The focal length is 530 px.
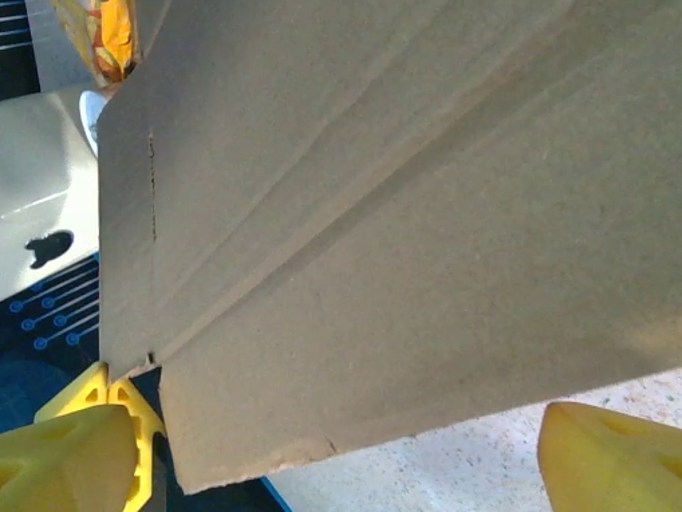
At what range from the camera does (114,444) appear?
89mm

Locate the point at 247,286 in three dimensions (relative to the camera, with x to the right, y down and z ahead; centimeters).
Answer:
(-2.7, 0.9, 15.2)

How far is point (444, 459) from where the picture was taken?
37.2 cm

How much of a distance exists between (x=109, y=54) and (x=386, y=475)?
1.338 feet

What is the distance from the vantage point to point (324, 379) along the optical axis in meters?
0.124

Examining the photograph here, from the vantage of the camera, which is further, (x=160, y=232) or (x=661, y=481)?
(x=160, y=232)

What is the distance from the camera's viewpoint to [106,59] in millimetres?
406

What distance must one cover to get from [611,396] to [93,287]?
786 millimetres

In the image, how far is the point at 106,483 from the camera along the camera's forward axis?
0.284 ft

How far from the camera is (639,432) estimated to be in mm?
80

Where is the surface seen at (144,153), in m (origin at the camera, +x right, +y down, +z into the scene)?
(-0.091, -0.047, 0.239)

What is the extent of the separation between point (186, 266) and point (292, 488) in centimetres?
52.5

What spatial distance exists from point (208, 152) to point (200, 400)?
0.083 meters

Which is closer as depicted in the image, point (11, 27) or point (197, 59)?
point (197, 59)

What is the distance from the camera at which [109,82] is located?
16.79 inches

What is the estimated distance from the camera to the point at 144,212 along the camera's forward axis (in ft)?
0.742

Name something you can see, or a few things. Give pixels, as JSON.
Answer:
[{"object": "cardboard", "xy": [434, 181]}]

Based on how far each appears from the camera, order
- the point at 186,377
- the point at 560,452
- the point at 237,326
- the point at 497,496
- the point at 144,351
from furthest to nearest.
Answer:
the point at 497,496
the point at 144,351
the point at 186,377
the point at 237,326
the point at 560,452
